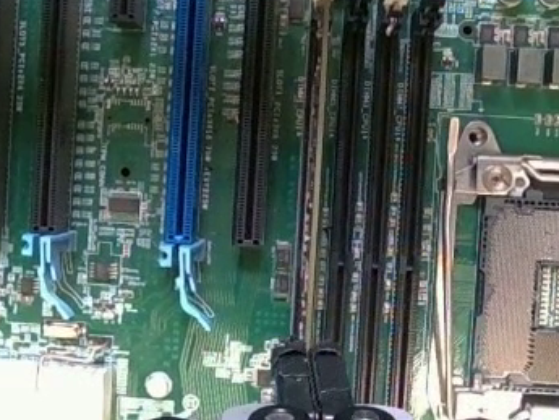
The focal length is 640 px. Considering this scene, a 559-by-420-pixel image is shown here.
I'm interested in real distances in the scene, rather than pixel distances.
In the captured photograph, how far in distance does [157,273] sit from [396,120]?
0.286 ft

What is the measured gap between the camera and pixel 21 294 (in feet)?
0.653

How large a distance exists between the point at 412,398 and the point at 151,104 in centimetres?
12.1

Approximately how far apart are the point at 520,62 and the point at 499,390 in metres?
0.099

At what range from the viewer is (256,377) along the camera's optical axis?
0.657 ft

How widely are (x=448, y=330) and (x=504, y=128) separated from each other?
64mm

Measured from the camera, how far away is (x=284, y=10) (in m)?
0.195

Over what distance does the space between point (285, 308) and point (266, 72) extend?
0.239 feet

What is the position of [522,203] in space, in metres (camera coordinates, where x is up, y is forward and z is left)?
(0.002, 0.194, -0.073)

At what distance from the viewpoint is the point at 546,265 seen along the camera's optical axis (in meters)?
0.196

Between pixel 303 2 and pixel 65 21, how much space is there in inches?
2.88

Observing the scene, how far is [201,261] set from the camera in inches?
7.79

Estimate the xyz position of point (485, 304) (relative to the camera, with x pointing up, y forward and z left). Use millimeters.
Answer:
(-28, 197, -62)

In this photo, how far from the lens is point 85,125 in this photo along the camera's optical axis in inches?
7.76

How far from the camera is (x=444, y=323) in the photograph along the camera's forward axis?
197mm

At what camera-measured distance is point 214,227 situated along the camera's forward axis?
0.650ft

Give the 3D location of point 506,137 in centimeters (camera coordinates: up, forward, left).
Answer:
(2.2, 19.6, -6.9)

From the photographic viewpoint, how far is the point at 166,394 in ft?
0.657
